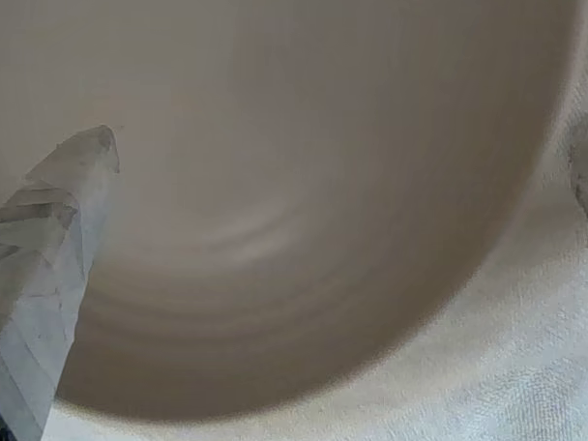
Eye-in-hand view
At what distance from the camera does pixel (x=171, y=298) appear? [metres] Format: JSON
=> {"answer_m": 0.152}
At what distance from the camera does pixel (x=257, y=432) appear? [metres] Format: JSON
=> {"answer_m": 0.157}
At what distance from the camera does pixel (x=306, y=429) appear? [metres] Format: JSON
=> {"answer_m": 0.156}
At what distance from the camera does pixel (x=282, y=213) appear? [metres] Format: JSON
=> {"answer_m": 0.155}
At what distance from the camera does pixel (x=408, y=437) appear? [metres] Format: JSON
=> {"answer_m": 0.150}
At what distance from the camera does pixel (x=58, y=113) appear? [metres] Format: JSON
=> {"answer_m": 0.174}
